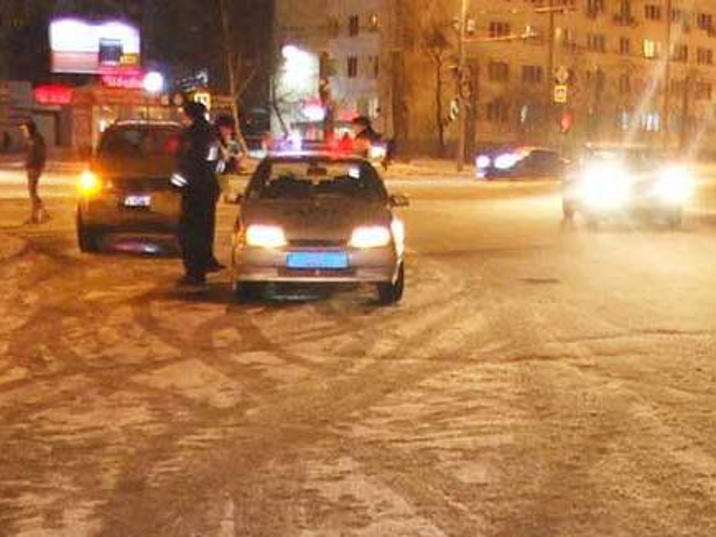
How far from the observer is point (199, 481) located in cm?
694

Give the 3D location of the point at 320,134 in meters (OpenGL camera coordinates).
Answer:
(-1.59, 5.68, -60.88)

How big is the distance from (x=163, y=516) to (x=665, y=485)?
92.7 inches

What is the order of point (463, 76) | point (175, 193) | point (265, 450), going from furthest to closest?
point (463, 76) → point (175, 193) → point (265, 450)

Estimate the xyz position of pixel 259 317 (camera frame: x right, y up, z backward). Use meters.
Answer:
(-0.87, -0.43, -12.87)

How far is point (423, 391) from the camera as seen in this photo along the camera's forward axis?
927cm

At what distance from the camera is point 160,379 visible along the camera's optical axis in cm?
978

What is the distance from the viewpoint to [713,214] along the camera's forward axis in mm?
29006

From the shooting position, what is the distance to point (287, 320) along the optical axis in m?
12.7

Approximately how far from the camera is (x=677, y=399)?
898cm

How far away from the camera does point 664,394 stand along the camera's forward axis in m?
9.13

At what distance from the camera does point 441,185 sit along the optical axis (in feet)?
149

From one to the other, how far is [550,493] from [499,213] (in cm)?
2271

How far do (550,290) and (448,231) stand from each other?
876 cm

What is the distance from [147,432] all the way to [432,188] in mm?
34558

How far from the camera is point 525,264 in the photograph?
1779 cm

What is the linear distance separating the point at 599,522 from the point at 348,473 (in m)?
1.42

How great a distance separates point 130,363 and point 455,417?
118 inches

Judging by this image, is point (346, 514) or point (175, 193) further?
point (175, 193)

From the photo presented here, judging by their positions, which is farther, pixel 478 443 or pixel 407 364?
pixel 407 364

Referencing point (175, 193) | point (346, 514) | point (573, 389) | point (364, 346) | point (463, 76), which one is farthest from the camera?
point (463, 76)

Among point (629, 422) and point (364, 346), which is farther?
point (364, 346)

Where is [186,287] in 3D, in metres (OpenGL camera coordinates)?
(-1.78, -0.20, -15.19)
